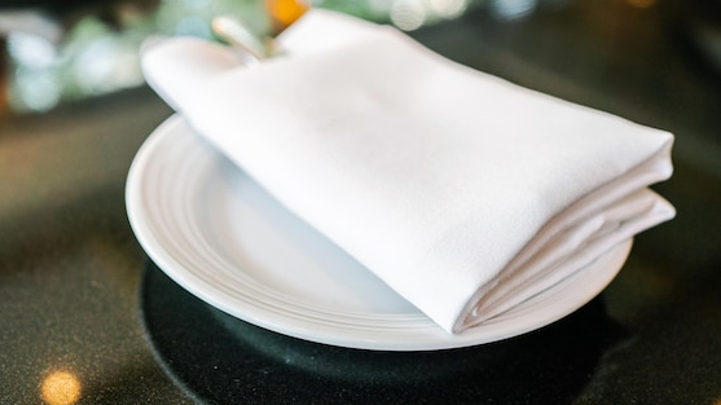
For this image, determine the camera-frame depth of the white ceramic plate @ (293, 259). 48.6 cm
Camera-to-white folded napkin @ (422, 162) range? 47.4 cm
